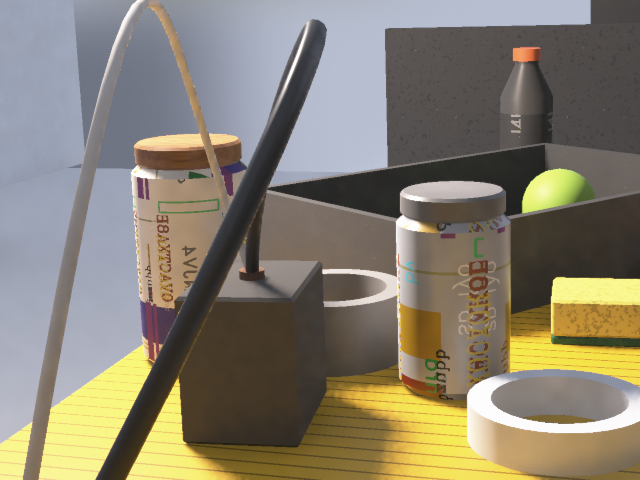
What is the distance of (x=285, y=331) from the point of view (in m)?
0.653

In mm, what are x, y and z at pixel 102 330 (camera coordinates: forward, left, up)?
(3322, 608, -253)

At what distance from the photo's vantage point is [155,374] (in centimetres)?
34.2

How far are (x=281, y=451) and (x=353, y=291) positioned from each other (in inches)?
8.53

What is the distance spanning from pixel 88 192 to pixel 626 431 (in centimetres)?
35.9

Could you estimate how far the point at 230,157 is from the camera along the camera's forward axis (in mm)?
787

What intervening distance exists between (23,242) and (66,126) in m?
1.875

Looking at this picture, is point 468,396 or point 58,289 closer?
point 58,289

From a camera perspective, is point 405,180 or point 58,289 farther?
point 405,180

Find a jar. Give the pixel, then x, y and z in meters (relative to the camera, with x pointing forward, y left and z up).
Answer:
(452,287), at (0.713, -0.080, -0.029)

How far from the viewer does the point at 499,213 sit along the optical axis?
0.719 metres

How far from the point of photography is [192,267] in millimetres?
784

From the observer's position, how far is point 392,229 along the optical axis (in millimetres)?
904

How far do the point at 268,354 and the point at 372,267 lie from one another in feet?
0.939

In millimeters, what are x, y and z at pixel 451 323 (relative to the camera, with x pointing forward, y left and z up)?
(718, -79, -50)

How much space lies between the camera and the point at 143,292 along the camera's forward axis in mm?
807

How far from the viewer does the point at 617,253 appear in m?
0.976
